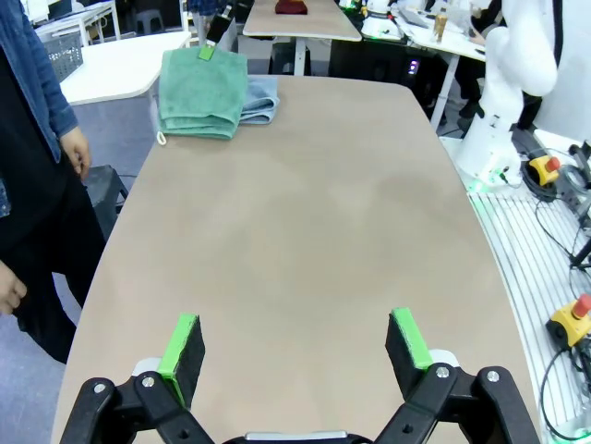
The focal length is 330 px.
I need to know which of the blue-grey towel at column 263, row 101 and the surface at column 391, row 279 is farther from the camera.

the blue-grey towel at column 263, row 101

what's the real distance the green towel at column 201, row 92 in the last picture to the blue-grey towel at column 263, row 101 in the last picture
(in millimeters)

143 mm

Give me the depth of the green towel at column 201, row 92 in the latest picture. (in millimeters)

595 mm

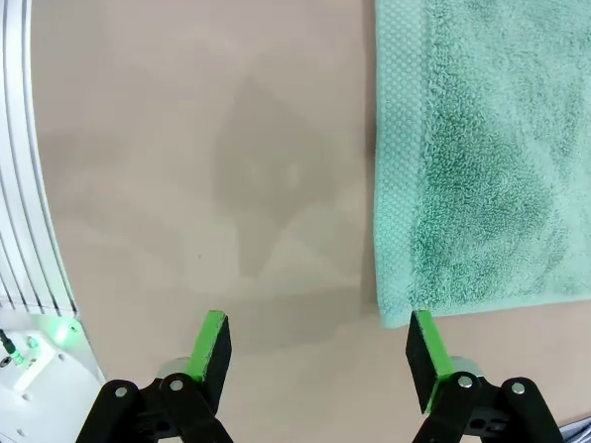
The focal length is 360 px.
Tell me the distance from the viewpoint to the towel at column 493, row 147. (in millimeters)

138 mm

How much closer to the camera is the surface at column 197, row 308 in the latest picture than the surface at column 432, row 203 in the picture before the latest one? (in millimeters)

364 mm

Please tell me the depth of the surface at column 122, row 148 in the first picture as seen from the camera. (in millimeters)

2089 mm

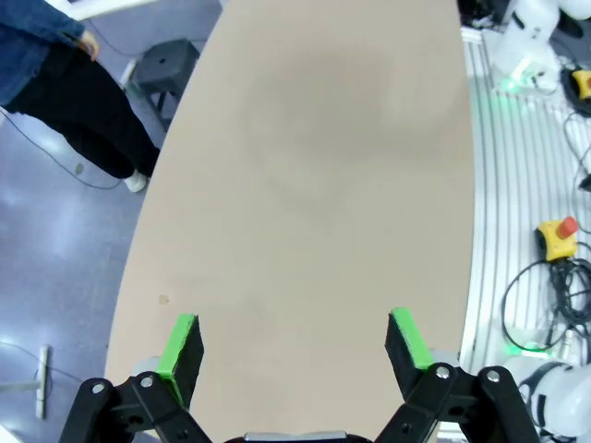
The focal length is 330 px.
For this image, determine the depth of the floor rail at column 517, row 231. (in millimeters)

619 mm

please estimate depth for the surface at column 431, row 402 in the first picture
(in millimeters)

79 mm

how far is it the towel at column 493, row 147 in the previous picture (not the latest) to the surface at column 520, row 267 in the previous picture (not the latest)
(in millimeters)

68 mm

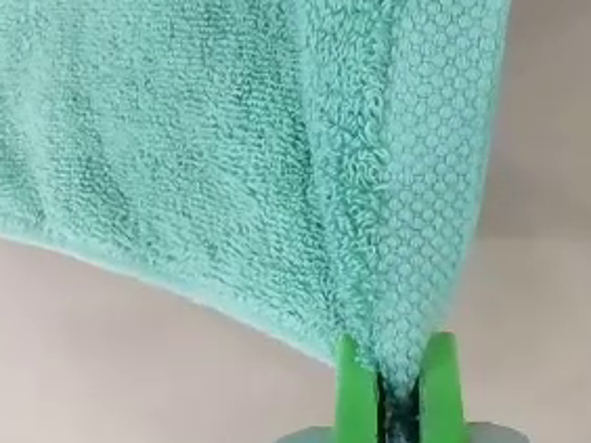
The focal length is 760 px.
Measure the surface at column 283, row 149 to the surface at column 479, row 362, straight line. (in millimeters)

91 mm

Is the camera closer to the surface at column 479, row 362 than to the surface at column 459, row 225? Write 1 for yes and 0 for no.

0

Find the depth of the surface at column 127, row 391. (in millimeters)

280 mm

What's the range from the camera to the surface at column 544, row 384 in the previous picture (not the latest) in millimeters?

383 mm

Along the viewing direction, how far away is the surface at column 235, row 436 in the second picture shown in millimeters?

219 mm

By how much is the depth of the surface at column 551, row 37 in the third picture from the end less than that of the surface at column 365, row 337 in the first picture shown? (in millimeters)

264 mm

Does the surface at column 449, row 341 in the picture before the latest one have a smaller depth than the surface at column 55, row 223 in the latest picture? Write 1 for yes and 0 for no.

0

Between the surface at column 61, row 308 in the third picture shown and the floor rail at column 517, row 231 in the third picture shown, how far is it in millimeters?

2116 mm

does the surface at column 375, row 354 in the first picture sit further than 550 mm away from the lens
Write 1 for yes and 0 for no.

0

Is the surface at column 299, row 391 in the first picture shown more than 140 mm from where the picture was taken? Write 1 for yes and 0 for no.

1

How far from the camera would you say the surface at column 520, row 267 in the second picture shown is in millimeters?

161 mm

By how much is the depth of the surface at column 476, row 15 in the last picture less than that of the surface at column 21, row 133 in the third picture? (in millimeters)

1925 mm

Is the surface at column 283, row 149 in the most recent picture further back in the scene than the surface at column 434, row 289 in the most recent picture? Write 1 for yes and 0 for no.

1

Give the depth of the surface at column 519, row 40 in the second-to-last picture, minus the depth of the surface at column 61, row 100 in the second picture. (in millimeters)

459 mm

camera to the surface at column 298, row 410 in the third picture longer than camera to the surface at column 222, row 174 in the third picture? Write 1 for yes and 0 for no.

0

